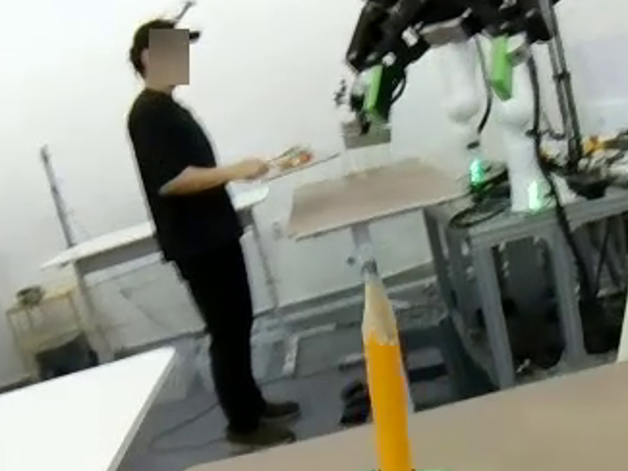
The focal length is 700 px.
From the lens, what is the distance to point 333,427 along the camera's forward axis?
2.90 meters

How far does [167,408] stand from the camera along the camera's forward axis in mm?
3640

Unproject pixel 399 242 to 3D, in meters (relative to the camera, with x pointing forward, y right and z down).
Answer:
(4.266, 0.517, 0.038)

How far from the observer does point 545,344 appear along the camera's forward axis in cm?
254.3

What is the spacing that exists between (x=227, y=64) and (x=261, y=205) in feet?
2.89

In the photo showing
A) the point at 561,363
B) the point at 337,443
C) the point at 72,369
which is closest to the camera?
the point at 337,443

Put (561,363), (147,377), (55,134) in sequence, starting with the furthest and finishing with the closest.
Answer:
(55,134)
(561,363)
(147,377)

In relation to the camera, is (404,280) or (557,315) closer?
(557,315)

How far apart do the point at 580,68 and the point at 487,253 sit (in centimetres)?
91.7

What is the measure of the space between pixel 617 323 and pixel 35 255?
347.7 cm

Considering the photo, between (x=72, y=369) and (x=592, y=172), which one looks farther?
(x=72, y=369)

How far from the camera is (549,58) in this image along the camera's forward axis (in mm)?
2880

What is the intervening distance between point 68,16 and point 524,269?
10.190 feet

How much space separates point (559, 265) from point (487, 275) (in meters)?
0.27

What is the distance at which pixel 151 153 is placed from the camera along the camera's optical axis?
96.69 inches

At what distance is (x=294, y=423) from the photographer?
297.2 cm

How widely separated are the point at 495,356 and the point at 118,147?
2.79 meters

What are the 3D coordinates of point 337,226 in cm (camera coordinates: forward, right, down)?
(225.6, 7.4, -2.9)

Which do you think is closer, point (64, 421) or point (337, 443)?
point (337, 443)

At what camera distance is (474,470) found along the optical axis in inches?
25.49

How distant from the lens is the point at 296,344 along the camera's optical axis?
3989 millimetres

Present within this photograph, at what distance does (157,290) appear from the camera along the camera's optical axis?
4236mm

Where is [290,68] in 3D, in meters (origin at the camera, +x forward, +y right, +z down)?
(4.134, -0.151, -1.003)
